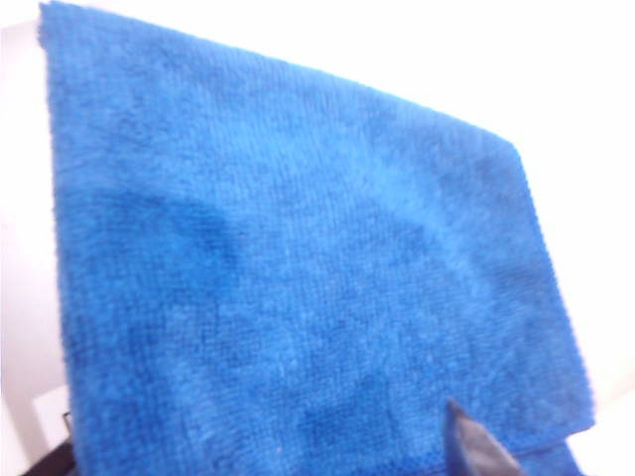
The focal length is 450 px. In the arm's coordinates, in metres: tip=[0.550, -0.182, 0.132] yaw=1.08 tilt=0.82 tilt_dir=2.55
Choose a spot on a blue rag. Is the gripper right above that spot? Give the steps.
Blue rag: at (303, 257)
Going straight down, the gripper lands at: (279, 412)
Gap right in the picture ≈ 0.005 m
Gap up in the picture ≈ 0.042 m
Picture right, in the arm's axes = (cos(yaw), sin(yaw)) = (cos(1.08), sin(1.08)) = (0.471, 0.882)
Picture up, in the arm's axes = (-sin(yaw), cos(yaw)) = (-0.882, 0.471)
Move = gap right × picture right + gap up × picture up = 0.005 × (0.471, 0.882) + 0.042 × (-0.882, 0.471) = (-0.035, 0.024) m
New position = tip + move = (0.550, -0.182) + (-0.035, 0.024) = (0.515, -0.158) m
Length of the move = √((-0.035)² + 0.024²) = 0.042 m
Lined up (within 0.02 m)? 0.042 ≥ 0.02, so no
